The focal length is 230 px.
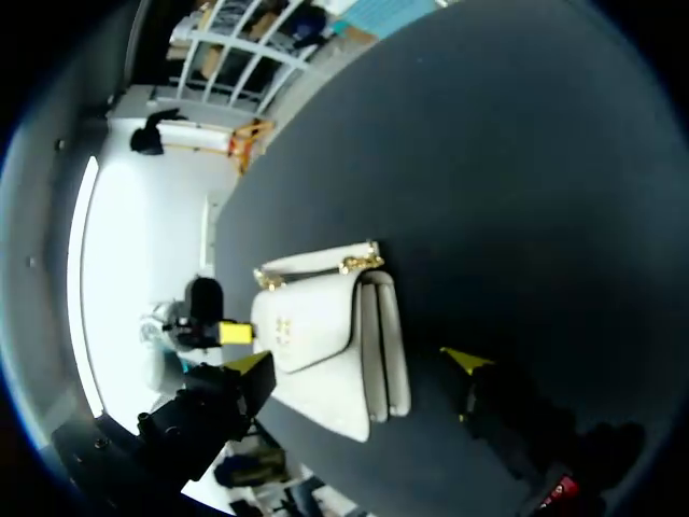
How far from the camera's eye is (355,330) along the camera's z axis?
0.148 meters

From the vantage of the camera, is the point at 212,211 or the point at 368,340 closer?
the point at 368,340

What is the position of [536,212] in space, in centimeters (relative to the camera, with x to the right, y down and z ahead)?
(11.5, -3.5, 10.8)

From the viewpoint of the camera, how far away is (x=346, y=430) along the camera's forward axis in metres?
0.149

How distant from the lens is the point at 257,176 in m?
0.459

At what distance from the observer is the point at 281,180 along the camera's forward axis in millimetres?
360

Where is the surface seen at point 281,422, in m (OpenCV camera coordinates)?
(-0.149, 0.317, 0.374)

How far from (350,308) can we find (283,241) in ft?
0.752

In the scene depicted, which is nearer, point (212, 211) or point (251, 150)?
point (212, 211)

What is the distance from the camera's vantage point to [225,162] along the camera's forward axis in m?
2.426

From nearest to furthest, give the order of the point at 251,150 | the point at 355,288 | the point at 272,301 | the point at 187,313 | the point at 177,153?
the point at 355,288 < the point at 272,301 < the point at 187,313 < the point at 177,153 < the point at 251,150

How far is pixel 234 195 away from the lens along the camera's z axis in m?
0.615

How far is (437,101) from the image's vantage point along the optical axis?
15.3 cm

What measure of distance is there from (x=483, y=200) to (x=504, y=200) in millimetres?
15

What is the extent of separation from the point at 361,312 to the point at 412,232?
0.252ft

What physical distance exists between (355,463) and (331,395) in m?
0.168

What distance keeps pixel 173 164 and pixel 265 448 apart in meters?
3.512

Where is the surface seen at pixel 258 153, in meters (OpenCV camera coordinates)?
(-1.245, -1.494, 2.542)

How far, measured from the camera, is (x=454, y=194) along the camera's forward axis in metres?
0.151

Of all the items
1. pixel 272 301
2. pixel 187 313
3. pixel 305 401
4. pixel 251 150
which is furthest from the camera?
pixel 251 150

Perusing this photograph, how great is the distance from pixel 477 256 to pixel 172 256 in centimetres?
282.7

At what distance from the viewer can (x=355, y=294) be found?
6.04 inches

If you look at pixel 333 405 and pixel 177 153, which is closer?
pixel 333 405
